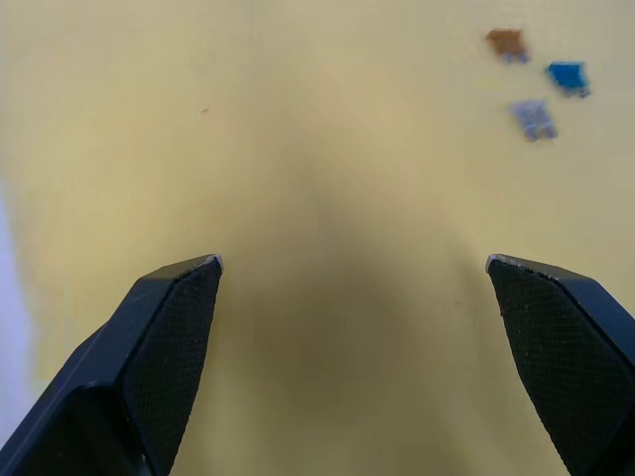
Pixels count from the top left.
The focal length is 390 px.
* **depth to the spot at pixel x=596, y=359:** 6.4cm.
* **viewer distance to the spot at pixel x=419, y=253:** 12.5cm.
* **sensor-to-spot at pixel x=323, y=276 distance:** 11.8cm.
* **the spot at pixel x=192, y=375 camera distance:** 8.3cm.
* **the spot at pixel x=193, y=303 z-depth:** 8.3cm.
* **distance camera to the spot at pixel x=141, y=296:** 7.0cm.
* **the spot at pixel x=524, y=36 distance from lens:** 18.7cm.
* **distance from the spot at pixel x=141, y=296 to the spot at pixel x=524, y=36:** 20.7cm.
